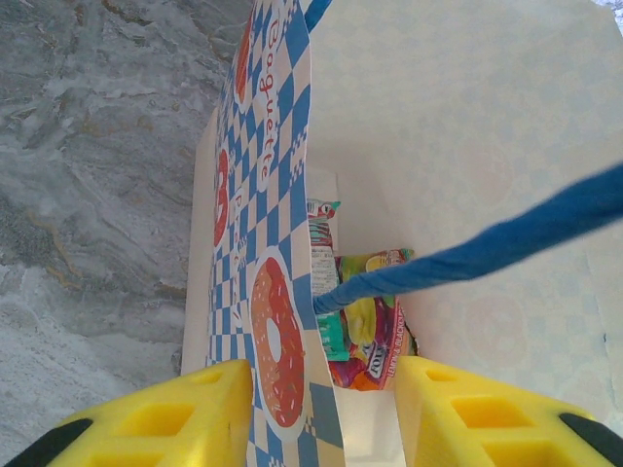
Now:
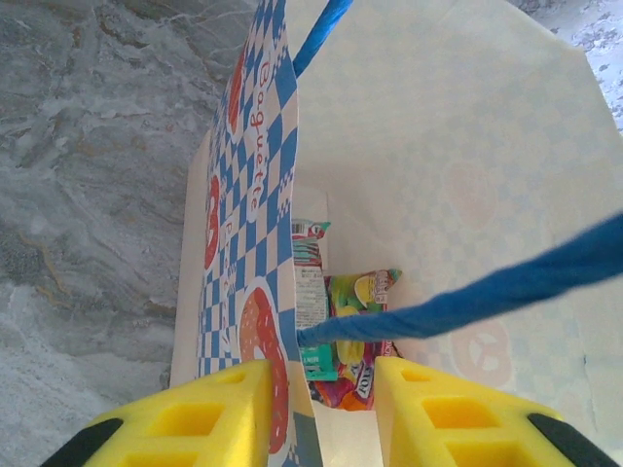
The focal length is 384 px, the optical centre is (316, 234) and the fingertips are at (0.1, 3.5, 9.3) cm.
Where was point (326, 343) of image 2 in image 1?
[343, 310]
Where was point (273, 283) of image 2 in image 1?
[286, 251]
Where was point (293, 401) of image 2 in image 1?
[309, 371]
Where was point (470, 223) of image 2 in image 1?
[485, 199]
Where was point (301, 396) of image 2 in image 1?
[318, 366]
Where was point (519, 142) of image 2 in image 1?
[538, 113]
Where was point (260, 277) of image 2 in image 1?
[272, 247]
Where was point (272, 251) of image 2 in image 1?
[284, 218]
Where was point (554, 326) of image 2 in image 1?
[572, 303]
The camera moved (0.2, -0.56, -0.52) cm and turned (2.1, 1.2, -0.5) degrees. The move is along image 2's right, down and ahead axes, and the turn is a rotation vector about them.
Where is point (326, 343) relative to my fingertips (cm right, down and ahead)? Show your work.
In image 1: (343, 310)
Lens distortion: small
Corrected for the turn = (343, 310) rotated by (-2.1, -1.2, 0.5) degrees = (334, 325)
Parallax in y = 325 - 343 = -18 px
Pixels from centre = 325 - 234 = 91 px
Depth = (focal length * move down - pixels from centre * move ahead) / parallax = (384 * (-0.56) - 91 * (-0.52)) / (-18) = (-215.04 - (-47.32)) / (-18) = -167.72 / (-18) = 9.3 cm
Right of the camera = (x - centre x) * depth / focal length = (326 - 316) * 9.3 / 384 = 0.2 cm
Down from the camera = (y - centre y) * depth / focal length = (343 - 234) * 9.3 / 384 = 2.6 cm
Offset = (right, down, depth) - fingertips = (0.2, 2.6, 9.3) - (0.1, 3.5, 9.3) = (0.1, -0.9, 0.0) cm
Between the fingers? yes
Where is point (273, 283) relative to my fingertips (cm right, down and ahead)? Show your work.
In image 1: (286, 251)
Lens distortion: small
Corrected for the turn = (286, 251) rotated by (-2.1, -1.2, 0.5) degrees = (278, 265)
Parallax in y = 265 - 283 = -18 px
Pixels from centre = 265 - 234 = 31 px
Depth = (focal length * move down - pixels from centre * move ahead) / parallax = (384 * (-0.56) - 31 * (-0.52)) / (-18) = (-215.04 - (-16.12)) / (-18) = -198.92 / (-18) = 11.1 cm
Right of the camera = (x - centre x) * depth / focal length = (273 - 316) * 11.1 / 384 = -1.2 cm
Down from the camera = (y - centre y) * depth / focal length = (283 - 234) * 11.1 / 384 = 1.4 cm
Offset = (right, down, depth) - fingertips = (-1.2, 1.4, 11.1) - (0.1, 3.5, 9.3) = (-1.3, -2.1, 1.8) cm
Between the fingers? no
